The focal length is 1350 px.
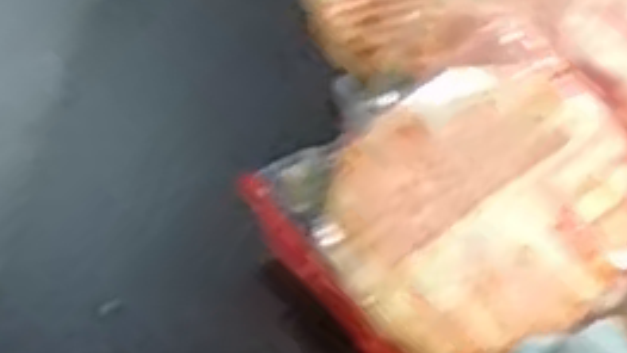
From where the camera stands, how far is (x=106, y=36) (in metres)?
0.433

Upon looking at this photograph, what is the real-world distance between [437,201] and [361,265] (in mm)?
26

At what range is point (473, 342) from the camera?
349mm

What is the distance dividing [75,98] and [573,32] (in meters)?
0.159

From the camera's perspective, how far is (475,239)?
0.351m

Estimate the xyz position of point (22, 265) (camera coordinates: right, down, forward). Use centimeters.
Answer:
(-9.3, 2.9, 44.0)

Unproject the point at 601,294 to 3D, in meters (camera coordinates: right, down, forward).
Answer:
(0.076, 0.031, 0.352)

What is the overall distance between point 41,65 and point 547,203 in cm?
16.8

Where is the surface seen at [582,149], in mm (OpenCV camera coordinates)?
(72, -7, 357)

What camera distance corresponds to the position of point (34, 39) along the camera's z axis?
0.423 meters

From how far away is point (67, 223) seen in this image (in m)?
0.442

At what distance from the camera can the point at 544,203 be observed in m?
0.353

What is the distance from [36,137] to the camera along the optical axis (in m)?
0.428

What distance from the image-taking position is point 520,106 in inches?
14.11

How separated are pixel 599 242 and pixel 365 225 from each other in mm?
62

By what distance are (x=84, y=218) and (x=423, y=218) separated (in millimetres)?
138

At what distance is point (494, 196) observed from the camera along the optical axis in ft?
1.162

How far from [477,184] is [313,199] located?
0.045m
